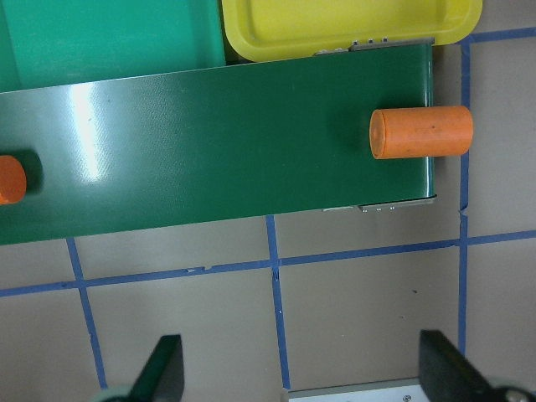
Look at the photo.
The estimated width of the printed orange cylinder at <438, 130> is 1.8 inches.
The estimated depth of the green tray at <56, 42> from the camera is 16.6 inches.
Measured from the camera, the farther of the printed orange cylinder at <438, 130> and the yellow tray at <265, 29> is the yellow tray.
The real-world distance between the printed orange cylinder at <438, 130> and the green tray at <56, 42> is approximately 16.0 inches.
